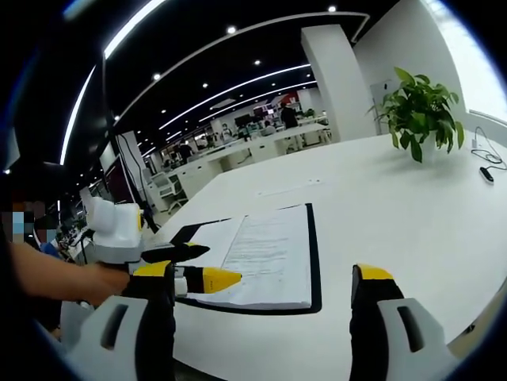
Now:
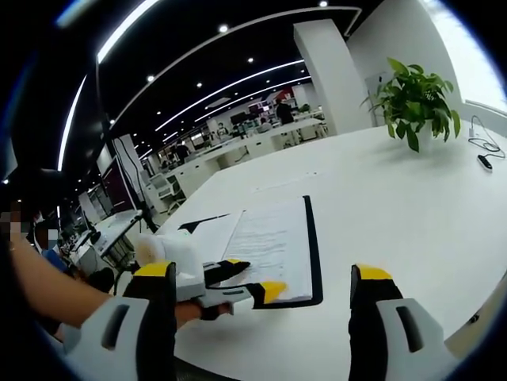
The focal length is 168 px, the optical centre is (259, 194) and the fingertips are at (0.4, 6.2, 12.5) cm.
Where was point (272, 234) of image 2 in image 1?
[273, 241]
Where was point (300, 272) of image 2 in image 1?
[300, 280]
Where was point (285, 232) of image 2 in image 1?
[287, 240]
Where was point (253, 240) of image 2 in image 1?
[254, 246]
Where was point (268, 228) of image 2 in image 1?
[269, 234]
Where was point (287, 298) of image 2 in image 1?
[286, 305]
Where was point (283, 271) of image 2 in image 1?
[284, 278]
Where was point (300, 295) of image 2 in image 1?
[300, 303]
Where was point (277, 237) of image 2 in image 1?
[278, 244]
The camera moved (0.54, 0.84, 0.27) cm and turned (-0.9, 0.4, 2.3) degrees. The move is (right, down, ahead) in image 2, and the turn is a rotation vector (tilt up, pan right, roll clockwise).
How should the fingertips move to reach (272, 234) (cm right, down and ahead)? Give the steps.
Match in image 1: (273, 241)
Lens distortion: small
With the camera's turn undone = (273, 241) rotated by (0.9, -0.4, -2.3) degrees = (274, 238)
Shift in y = 238 - 234 = 4 px, too small to triangulate
Estimated depth ~ 35.9 cm
Right of the camera = (x - centre x) * depth / focal length = (272 - 259) * 35.9 / 168 = 2.8 cm
Down from the camera = (y - centre y) * depth / focal length = (234 - 194) * 35.9 / 168 = 8.5 cm
From the fingertips = (right, down, depth) - fingertips = (2.8, 8.5, 35.9) - (0.4, 6.2, 12.5) = (2.4, 2.3, 23.4) cm
Is that point where the fingertips would close? no
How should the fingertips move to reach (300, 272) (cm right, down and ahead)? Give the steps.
Match in image 1: (300, 280)
Lens distortion: too large to triangulate
Estimated depth ~ 23.9 cm
Right of the camera ~ 6.4 cm
Down from the camera ~ 12.2 cm
From the fingertips = (right, down, depth) - fingertips = (6.4, 12.2, 23.9) - (0.4, 6.2, 12.5) = (6.0, 6.0, 11.4) cm
Is that point where the fingertips would close? no
